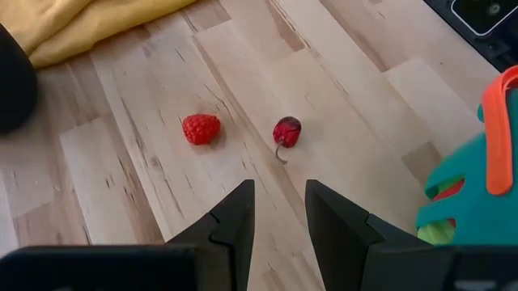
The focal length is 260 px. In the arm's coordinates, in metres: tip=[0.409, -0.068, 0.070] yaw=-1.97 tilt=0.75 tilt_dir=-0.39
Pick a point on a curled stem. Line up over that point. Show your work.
Curled stem: at (277, 156)
Going straight down, the gripper lands at: (276, 220)
Gap right in the image ≈ 0.002 m
Gap up in the image ≈ 0.047 m
Image right, in the arm's axes = (cos(yaw), sin(yaw)) = (cos(-1.97), sin(-1.97)) = (-0.389, -0.921)
Image up, in the arm's axes = (-sin(yaw), cos(yaw)) = (0.921, -0.389)
Move = gap right × image right + gap up × image up = 0.002 × (-0.389, -0.921) + 0.047 × (0.921, -0.389) = (0.043, -0.020) m
New position = tip + move = (0.409, -0.068) + (0.043, -0.020) = (0.452, -0.088) m
Length of the move = √(0.043² + (-0.020)²) = 0.047 m
Lined up before the move (within 0.02 m)? 0.047 ≥ 0.02, so no
